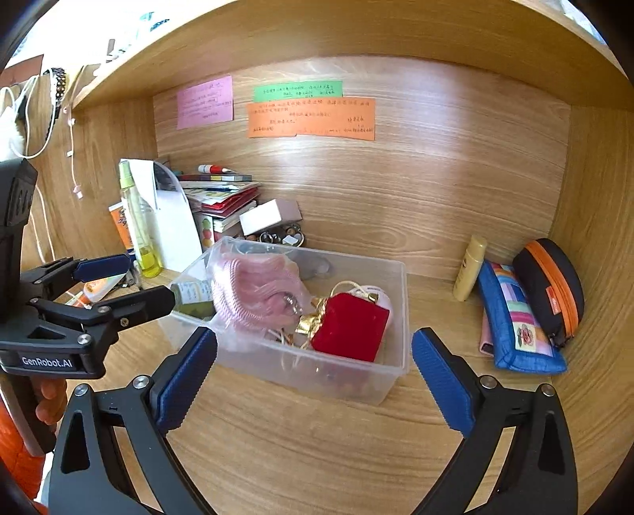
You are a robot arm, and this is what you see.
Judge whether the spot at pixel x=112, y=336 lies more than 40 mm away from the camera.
Yes
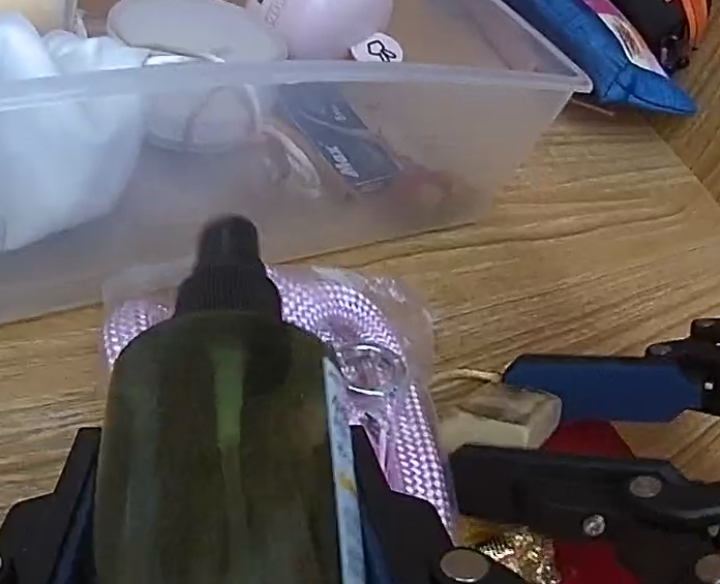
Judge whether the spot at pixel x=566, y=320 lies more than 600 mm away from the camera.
No
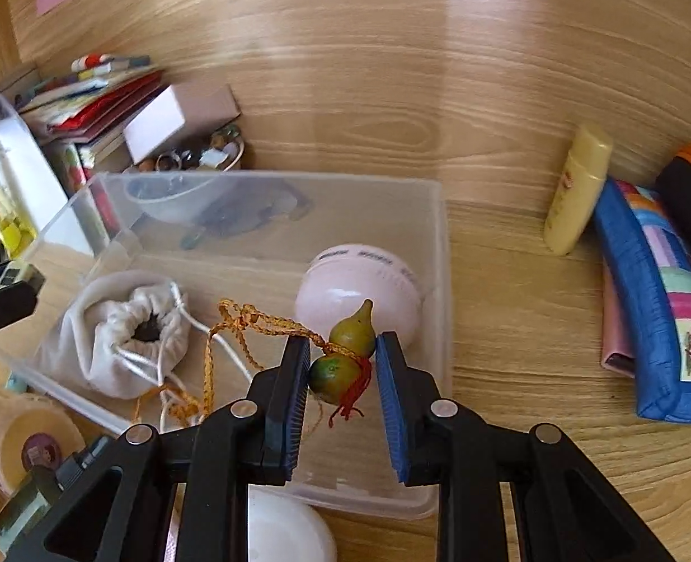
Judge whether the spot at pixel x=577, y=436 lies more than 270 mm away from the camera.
No
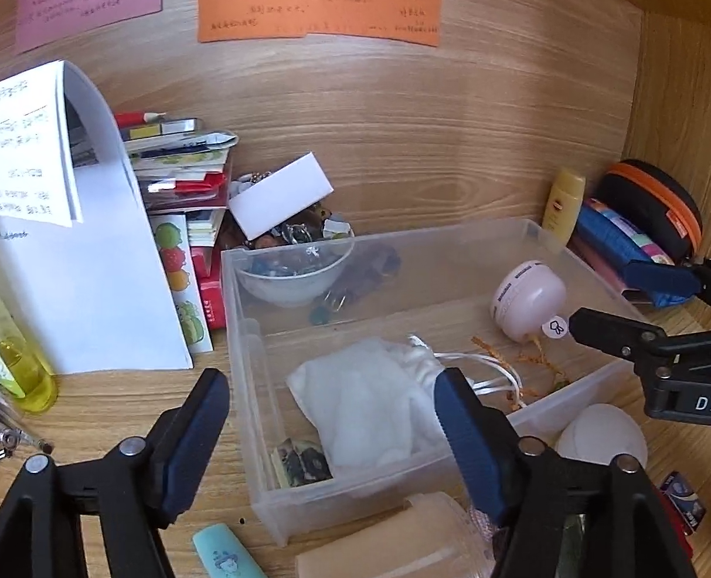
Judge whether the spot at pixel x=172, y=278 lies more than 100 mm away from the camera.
Yes
